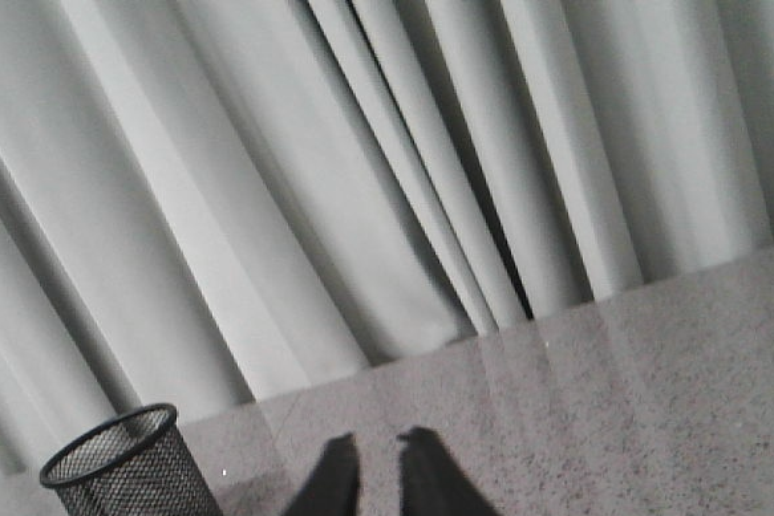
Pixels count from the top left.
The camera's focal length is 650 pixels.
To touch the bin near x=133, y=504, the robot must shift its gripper one hundred forty-seven millimetres left, one hundred eighty millimetres down and two hundred thirty millimetres forward.
